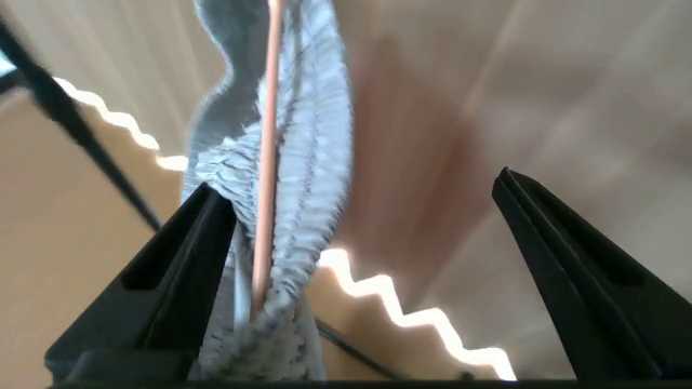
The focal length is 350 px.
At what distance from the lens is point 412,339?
95.9cm

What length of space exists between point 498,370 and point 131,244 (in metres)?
1.087

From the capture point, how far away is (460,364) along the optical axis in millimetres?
938

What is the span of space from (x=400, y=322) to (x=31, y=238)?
109.6cm

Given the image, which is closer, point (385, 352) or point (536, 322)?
point (536, 322)

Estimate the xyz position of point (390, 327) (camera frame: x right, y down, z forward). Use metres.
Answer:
(0.130, 0.365, 0.968)

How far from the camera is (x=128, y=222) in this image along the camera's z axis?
41.63 inches

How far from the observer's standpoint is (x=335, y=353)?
94.8 centimetres

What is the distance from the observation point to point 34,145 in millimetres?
1167

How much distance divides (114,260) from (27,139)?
23.03 inches

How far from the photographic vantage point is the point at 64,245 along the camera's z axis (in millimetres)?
1009

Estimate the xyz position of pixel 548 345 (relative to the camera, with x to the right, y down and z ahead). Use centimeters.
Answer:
(42.8, 31.2, 72.5)

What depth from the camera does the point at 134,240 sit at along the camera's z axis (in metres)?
1.029

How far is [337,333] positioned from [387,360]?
15.0 centimetres

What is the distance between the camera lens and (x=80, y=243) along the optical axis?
3.326 ft

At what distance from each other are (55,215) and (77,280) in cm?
23.8

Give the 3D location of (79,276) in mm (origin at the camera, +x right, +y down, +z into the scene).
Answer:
(-736, 224, 968)

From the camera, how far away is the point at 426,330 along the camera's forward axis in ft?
3.172

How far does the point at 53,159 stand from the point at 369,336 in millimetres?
1161
